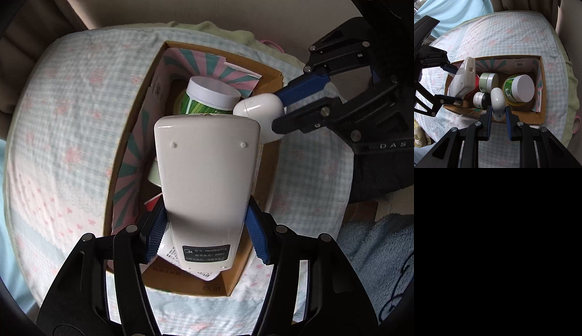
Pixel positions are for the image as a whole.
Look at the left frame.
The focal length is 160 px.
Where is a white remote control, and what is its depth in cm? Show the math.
Pixel: (207, 181)
Edge pixels: (162, 194), (250, 192)
Size in pixels = sqrt((250 - 162)^2 + (194 - 192)^2) = 88 px
Actual size: about 5.3 cm
Depth = focal length * actual size / size in pixels = 160 * 5.3 / 88 = 9.6 cm
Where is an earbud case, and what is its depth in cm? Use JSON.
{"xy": [259, 111], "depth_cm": 10.7}
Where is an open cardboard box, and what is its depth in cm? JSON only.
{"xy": [124, 160], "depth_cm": 16.1}
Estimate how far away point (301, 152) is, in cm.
26.9
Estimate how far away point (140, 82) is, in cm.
25.1
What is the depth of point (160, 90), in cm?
20.6
